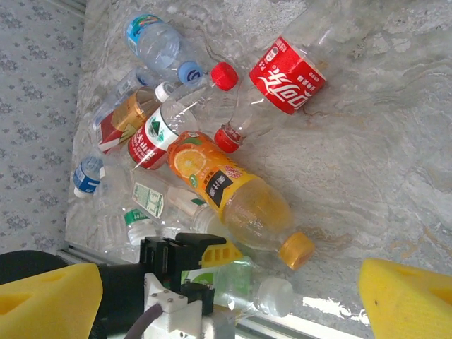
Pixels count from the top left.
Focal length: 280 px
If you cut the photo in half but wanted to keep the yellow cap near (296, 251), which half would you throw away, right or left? left
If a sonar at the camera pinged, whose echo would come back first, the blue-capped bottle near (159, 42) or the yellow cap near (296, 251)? the yellow cap
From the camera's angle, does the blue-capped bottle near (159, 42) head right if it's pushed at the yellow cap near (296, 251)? yes
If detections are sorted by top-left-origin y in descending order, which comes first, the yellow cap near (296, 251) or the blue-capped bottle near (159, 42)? the yellow cap
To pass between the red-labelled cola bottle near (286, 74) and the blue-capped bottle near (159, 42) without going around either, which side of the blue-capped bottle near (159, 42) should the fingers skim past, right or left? right
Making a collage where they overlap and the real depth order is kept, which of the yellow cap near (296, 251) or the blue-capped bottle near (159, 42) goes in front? the yellow cap
